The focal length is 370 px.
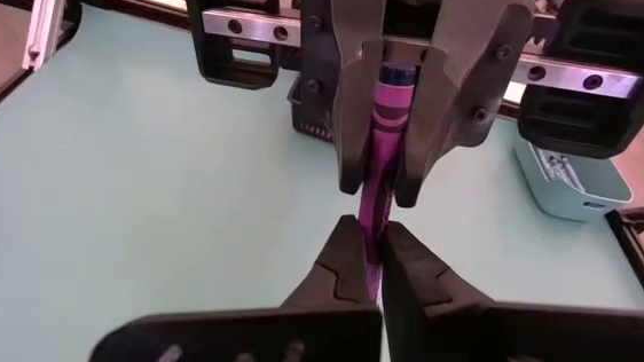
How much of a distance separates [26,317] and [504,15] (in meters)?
0.339

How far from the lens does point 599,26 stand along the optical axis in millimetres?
140

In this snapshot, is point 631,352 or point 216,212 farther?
point 216,212

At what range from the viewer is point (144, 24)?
549mm

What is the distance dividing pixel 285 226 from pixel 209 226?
0.072m

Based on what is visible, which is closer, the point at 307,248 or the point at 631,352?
the point at 631,352

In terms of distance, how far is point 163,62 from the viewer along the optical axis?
1.632 ft

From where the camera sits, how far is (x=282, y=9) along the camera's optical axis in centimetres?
16.3

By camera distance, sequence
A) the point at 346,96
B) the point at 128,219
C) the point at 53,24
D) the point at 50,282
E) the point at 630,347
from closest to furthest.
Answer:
the point at 630,347, the point at 346,96, the point at 50,282, the point at 128,219, the point at 53,24

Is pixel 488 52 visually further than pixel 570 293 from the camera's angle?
No

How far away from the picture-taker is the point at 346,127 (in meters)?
0.112

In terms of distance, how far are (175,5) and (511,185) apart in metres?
0.534

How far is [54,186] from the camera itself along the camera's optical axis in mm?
351

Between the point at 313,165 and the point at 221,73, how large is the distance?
261 mm

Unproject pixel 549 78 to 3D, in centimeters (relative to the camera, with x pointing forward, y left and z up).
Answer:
(14.9, -9.5, 4.3)

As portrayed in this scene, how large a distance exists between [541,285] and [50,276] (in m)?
0.454

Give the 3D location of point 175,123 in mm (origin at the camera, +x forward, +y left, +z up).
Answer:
(432, 167, 67)

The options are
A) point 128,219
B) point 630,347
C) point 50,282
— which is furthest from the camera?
point 128,219

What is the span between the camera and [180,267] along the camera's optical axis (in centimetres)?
32.2

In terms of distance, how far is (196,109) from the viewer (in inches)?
17.87

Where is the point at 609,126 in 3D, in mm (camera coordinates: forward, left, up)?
(157, -127, 24)

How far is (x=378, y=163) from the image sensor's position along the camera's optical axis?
104mm

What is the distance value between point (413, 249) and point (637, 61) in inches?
5.44
